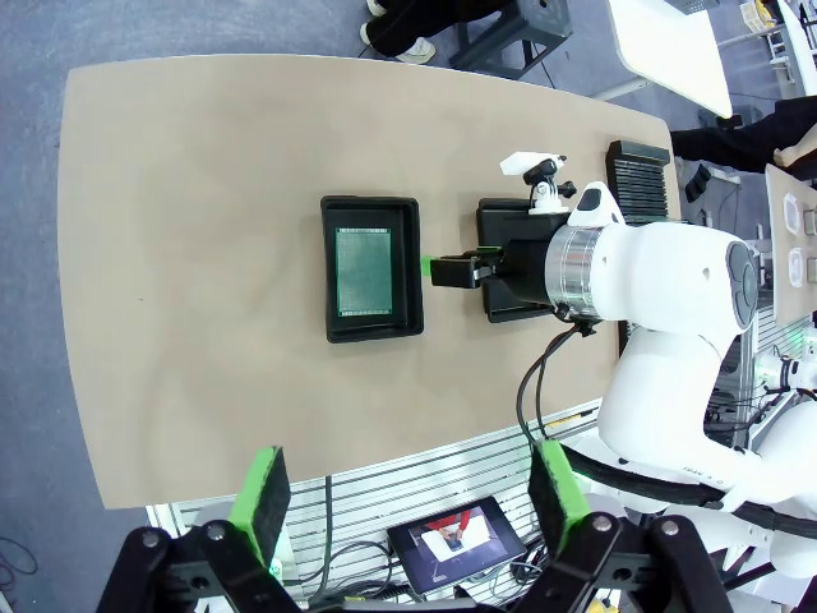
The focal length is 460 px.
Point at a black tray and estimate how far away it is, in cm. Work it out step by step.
Position in the image: (367, 230)
Edges: (370, 197), (375, 338)
Size in the image = sqrt((375 - 370)^2 + (338 - 197)^2) = 141 px
True size: about 19.1 cm
Distance from the camera = focal length * true size / size in the image = 460 * 19.1 / 141 = 62.3 cm
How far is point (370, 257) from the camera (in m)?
0.633
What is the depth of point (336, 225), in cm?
61.0
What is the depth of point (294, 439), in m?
0.602
